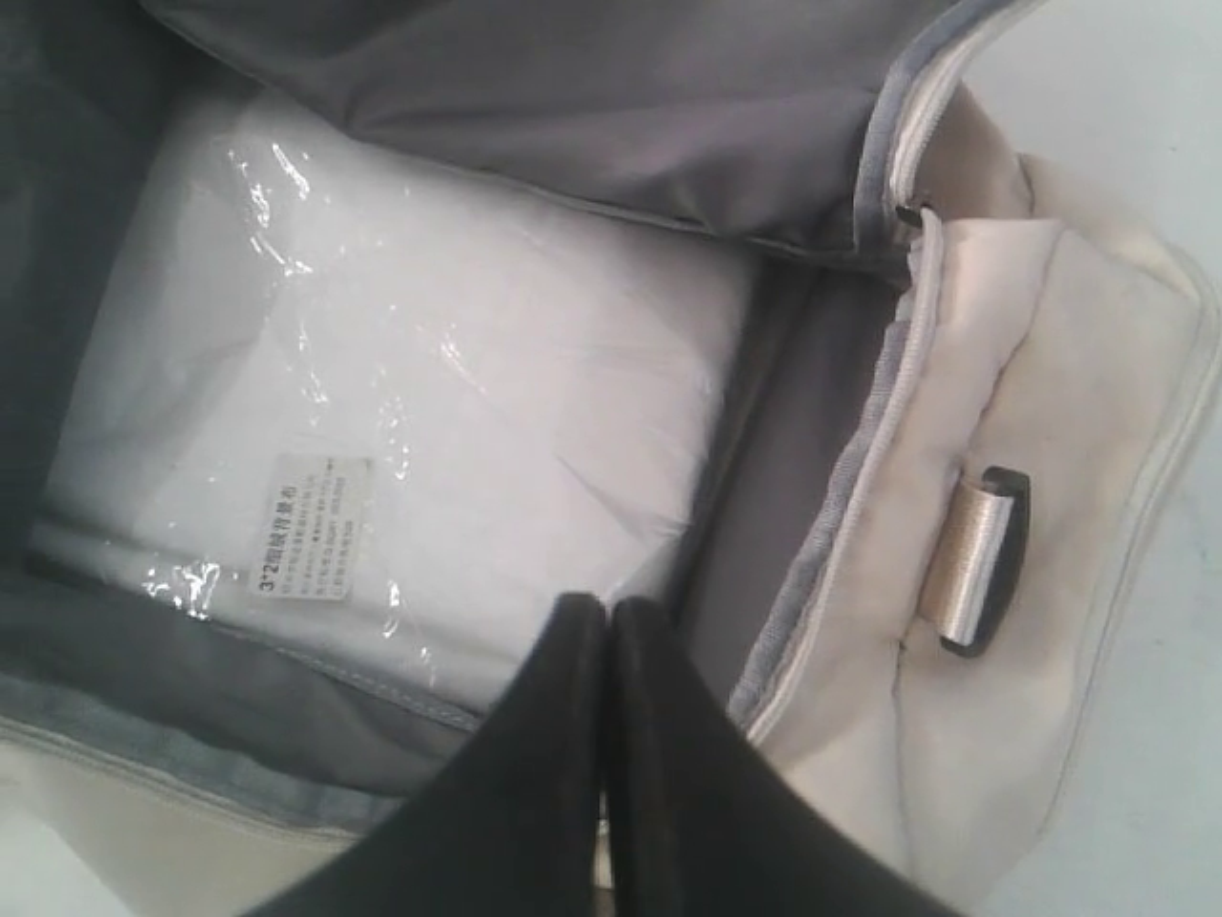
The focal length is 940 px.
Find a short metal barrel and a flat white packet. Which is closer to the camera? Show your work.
Short metal barrel: pixel (974, 558), depth ≈ 23.2 cm
Flat white packet: pixel (422, 402), depth ≈ 32.4 cm
Comparison: 23.2 < 32.4
Closer to the camera: short metal barrel
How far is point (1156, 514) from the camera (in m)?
0.248
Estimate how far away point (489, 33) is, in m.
0.320
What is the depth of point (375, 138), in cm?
32.5
